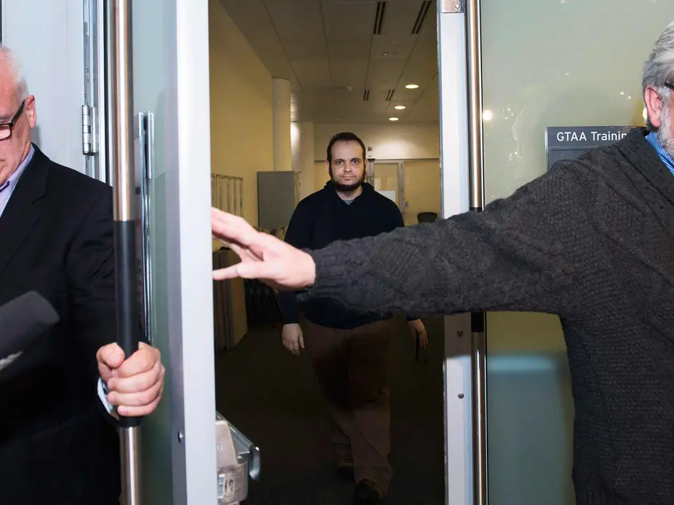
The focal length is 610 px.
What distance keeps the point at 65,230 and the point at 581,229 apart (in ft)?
3.43

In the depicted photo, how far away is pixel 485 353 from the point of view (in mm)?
1750

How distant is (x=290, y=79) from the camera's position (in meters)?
9.37

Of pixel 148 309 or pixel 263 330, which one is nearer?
pixel 148 309

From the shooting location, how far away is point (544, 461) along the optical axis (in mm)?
1829

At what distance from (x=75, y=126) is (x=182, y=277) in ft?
3.50

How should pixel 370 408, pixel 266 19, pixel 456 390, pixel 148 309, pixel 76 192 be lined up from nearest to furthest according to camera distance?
pixel 148 309 → pixel 76 192 → pixel 456 390 → pixel 370 408 → pixel 266 19

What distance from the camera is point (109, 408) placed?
1021 millimetres

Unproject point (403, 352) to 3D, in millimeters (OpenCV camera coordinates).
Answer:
(715, 1077, 6533)

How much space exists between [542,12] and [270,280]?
50.3 inches

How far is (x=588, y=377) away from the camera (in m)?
1.23

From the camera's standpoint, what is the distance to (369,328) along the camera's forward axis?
298cm

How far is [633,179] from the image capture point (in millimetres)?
1197

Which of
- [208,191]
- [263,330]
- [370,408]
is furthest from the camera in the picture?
[263,330]

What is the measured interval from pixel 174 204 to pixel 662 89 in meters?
1.05

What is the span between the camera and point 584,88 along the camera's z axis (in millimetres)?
1798

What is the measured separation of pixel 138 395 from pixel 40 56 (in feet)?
3.75

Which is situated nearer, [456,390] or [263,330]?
[456,390]

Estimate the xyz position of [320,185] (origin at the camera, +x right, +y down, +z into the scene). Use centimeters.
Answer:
(-38, -156, 1428)

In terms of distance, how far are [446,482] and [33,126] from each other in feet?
4.83

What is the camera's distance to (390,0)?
5.46m

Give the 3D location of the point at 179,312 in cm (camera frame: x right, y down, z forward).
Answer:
(-21, 8, 82)

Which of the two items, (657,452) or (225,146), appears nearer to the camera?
(657,452)
